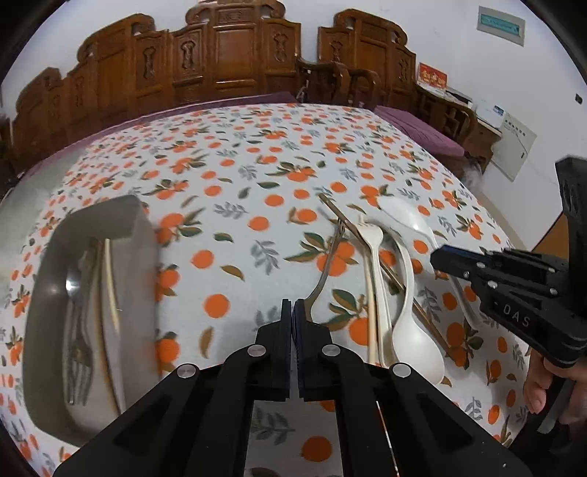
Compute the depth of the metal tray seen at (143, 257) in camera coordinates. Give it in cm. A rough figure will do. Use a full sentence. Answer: From the lens, the metal tray seen at (143, 257) is about 15 cm away.
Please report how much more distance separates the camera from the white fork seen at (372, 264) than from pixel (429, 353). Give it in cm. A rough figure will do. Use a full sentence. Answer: The difference in camera distance, the white fork seen at (372, 264) minus pixel (429, 353), is 6 cm.
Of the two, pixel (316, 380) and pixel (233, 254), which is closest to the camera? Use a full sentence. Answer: Looking at pixel (316, 380) and pixel (233, 254), what sits nearer the lens is pixel (316, 380).
